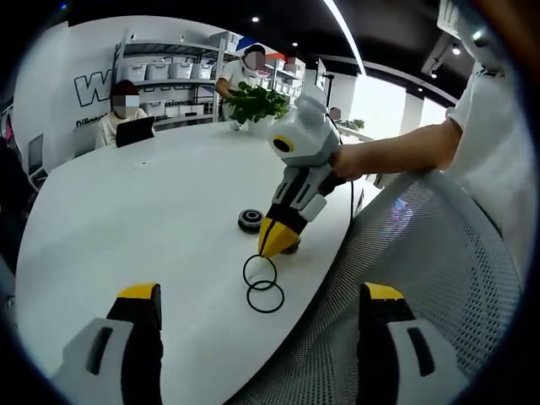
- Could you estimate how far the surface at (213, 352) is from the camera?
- Estimated at 0.12 m.
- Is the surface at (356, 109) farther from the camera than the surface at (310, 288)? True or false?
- True.
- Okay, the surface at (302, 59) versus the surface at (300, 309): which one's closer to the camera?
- The surface at (300, 309), it seems.
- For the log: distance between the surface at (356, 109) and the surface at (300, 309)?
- That's roughly 5.94 m.
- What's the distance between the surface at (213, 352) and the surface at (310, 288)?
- Straight line: 0.14 m.
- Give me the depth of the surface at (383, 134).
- I'd say 4.30 m.
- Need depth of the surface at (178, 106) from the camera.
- It's 2.05 m away.
